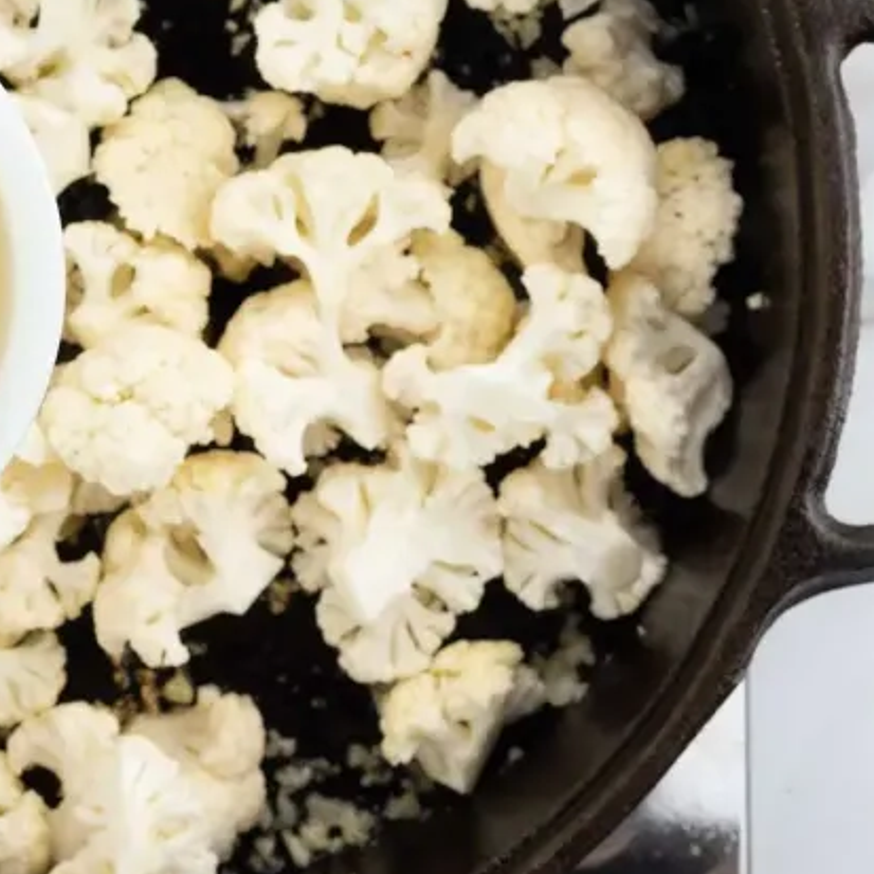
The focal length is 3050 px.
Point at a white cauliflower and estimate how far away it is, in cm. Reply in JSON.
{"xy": [136, 824], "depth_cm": 53.6}
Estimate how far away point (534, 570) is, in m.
0.552
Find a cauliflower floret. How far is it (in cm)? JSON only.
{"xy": [326, 216], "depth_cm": 54.1}
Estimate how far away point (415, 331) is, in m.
0.552
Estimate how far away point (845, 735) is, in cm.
58.4
